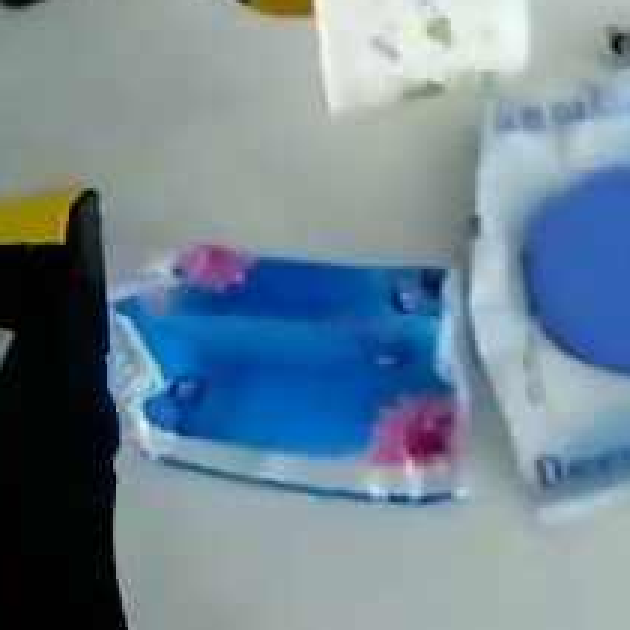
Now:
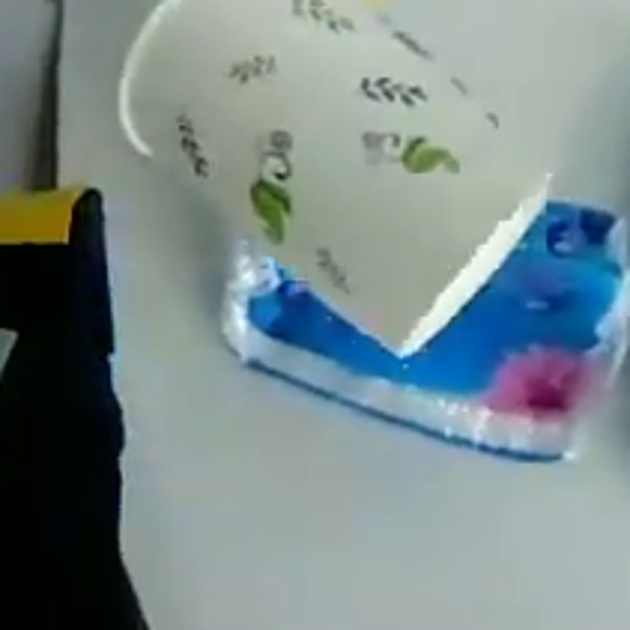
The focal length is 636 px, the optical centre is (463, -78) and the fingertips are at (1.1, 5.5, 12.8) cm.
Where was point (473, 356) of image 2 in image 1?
[352, 418]
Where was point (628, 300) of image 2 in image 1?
[472, 340]
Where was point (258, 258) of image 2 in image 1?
[145, 363]
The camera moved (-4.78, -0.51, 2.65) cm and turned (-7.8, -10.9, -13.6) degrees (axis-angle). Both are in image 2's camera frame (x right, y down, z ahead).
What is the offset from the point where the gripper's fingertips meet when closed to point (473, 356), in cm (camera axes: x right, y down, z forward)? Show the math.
Same point in image 1: (352, 418)
Lens distortion: too large to triangulate
Estimated depth ≈ 18.1 cm
Right of the camera ≈ 0.3 cm
Down from the camera ≈ 14.9 cm
Offset = (right, down, depth) − fingertips = (0.3, 14.9, 18.1) − (1.1, 5.5, 12.8) = (-0.8, 9.4, 5.3) cm
Would closing now pinch that exact spot? no
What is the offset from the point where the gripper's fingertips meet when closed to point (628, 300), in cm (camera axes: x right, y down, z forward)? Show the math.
Same point in image 1: (472, 340)
Lens distortion: too large to triangulate
Estimated depth ≈ 19.1 cm
Right of the camera ≈ 5.8 cm
Down from the camera ≈ 13.4 cm
Offset = (right, down, depth) − fingertips = (5.8, 13.4, 19.1) − (1.1, 5.5, 12.8) = (4.7, 7.9, 6.3) cm
Would closing now pinch that exact spot? no
